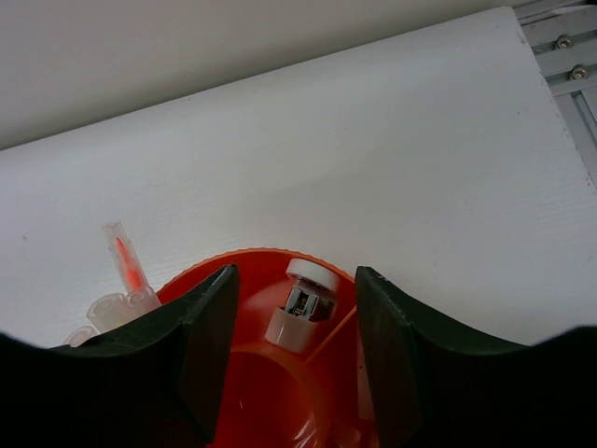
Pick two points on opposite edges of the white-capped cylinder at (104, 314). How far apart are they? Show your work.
Actual span ≈ 1.5 cm
Edge pixels: (91, 321), (125, 304)
Span in pixels = √((125 − 91)² + (321 − 304)²) = 38 px
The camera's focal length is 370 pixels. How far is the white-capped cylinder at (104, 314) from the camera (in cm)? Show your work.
Distance = focal length × actual span / span in pixels = 370 × 1.5 / 38 = 14.6 cm
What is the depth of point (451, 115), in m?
0.272
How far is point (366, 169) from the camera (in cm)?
27.3
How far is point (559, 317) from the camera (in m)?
0.229
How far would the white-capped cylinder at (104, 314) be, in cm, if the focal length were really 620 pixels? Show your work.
Distance = focal length × actual span / span in pixels = 620 × 1.5 / 38 = 24.5 cm
